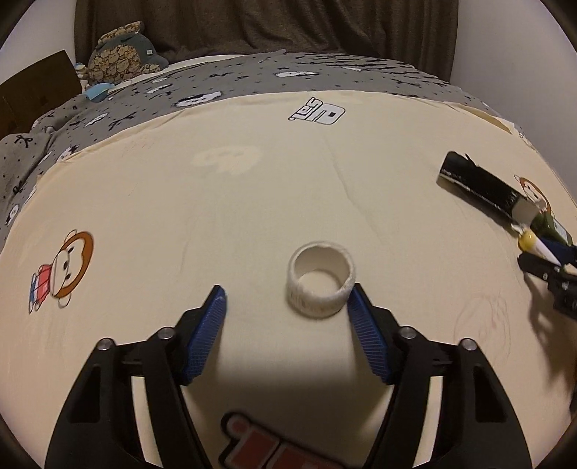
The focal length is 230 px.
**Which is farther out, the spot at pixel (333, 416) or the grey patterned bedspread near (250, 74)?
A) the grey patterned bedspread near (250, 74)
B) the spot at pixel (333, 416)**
A

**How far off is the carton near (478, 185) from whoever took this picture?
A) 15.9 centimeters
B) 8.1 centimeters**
A

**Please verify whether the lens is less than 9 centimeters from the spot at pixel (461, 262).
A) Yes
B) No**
B

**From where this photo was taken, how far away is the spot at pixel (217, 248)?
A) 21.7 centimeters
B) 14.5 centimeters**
B

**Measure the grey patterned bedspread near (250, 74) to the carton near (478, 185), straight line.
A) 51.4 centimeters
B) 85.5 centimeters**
A

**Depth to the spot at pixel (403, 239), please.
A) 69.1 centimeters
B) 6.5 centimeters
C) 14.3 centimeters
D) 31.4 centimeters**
C

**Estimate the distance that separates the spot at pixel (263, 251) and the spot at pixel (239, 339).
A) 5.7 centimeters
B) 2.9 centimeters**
A

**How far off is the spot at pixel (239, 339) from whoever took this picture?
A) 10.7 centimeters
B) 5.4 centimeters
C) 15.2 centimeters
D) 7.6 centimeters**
A

